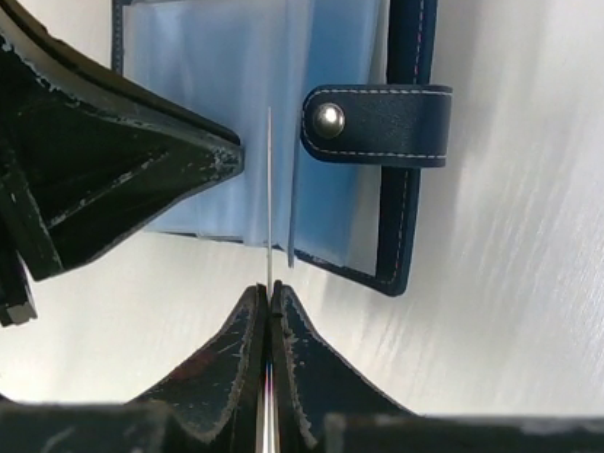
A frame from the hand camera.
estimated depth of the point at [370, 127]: 0.155m
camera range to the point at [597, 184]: 0.187m
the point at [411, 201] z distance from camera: 0.175m
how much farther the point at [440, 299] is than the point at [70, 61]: 0.039m
